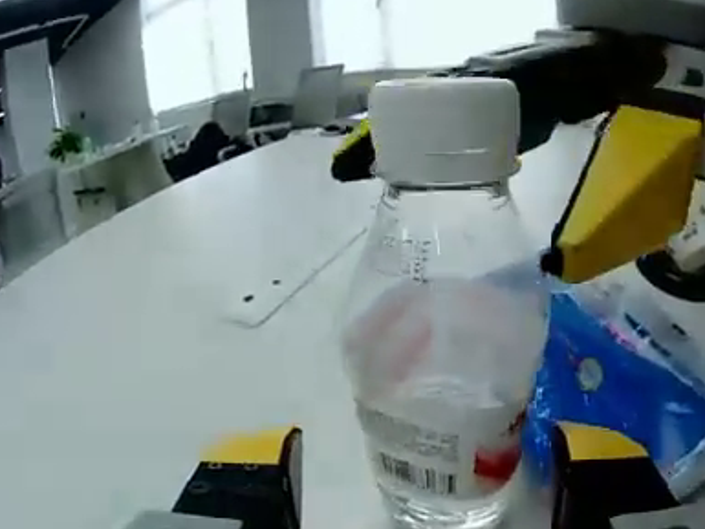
Q: depth from camera for the white cap at x=445, y=129
Give it in mm. Digits only.
A: 67
Q: depth from camera for the small cup at x=693, y=248
Give it in mm. Digits only.
A: 245
Q: depth from camera for pixel x=698, y=310
Give it in mm. Digits only.
A: 228
Q: depth from camera for the white table at x=101, y=365
Give it in mm. Digits only.
A: 290
Q: depth from camera for the blue packet at x=636, y=383
Give it in mm. Digits only.
A: 146
